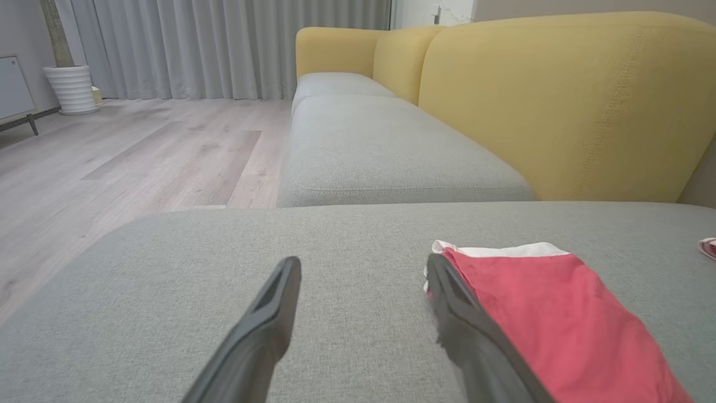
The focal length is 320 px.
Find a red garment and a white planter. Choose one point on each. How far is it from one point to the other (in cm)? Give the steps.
Red garment: pixel (587, 346), depth ≈ 20.4 cm
White planter: pixel (69, 80), depth ≈ 248.2 cm
Gap across the image ≈ 285.3 cm
Depth gap = 248.2 − 20.4 = 227.8 cm
Straight-line distance = √(gap across the image² + depth gap²) = √(285.3² + 227.8²) = 365.1 cm
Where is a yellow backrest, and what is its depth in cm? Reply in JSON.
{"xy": [589, 94], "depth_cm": 61.0}
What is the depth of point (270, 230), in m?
0.409
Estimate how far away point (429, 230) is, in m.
0.410
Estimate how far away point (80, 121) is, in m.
2.379
